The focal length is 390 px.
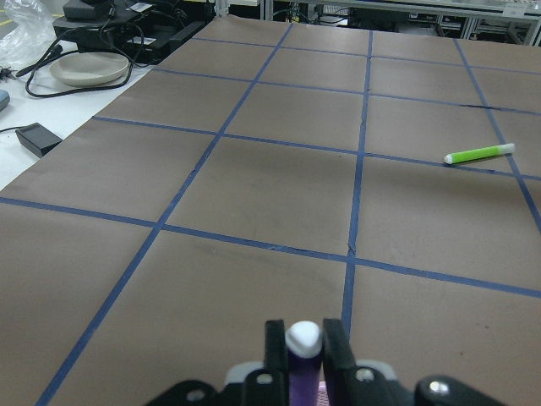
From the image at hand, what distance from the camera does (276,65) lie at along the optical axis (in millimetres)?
927

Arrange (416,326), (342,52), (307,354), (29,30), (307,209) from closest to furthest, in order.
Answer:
(307,354) → (416,326) → (307,209) → (342,52) → (29,30)

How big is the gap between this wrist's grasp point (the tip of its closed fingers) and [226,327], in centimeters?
23.7

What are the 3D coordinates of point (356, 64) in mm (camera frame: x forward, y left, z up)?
(948, -202, 338)

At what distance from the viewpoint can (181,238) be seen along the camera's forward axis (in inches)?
18.62

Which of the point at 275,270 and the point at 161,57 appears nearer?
the point at 275,270

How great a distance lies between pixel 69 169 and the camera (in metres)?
0.58

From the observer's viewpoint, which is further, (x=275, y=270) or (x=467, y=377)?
(x=275, y=270)

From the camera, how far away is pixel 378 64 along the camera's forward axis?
953 mm

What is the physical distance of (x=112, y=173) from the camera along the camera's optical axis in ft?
1.88

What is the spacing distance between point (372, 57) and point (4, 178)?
844mm

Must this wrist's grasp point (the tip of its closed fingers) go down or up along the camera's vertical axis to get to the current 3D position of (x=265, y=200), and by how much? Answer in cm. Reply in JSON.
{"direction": "up", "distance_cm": 6.4}

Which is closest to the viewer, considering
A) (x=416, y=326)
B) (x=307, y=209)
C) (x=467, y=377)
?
(x=467, y=377)

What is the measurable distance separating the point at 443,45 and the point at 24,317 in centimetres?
114.9

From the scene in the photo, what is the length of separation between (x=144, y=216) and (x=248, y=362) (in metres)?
0.24

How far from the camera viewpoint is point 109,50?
3.456 ft

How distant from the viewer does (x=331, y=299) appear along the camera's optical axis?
1.350 ft

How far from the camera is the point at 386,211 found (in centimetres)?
52.6

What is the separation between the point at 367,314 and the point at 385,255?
3.53 inches

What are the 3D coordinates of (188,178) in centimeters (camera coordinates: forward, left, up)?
(56.8, 12.2, 3.7)

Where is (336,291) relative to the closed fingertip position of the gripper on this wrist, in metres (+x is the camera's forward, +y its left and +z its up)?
(0.260, -0.055, -0.036)

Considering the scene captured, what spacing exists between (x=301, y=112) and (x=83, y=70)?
640 mm

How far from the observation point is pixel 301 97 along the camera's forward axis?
0.79 m

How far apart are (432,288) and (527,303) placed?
9.8 centimetres

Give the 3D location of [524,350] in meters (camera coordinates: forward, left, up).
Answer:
(0.373, -0.240, -0.140)

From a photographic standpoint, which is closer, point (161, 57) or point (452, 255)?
point (452, 255)

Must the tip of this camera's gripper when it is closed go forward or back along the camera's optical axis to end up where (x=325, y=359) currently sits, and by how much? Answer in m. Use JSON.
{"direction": "back", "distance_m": 0.020}
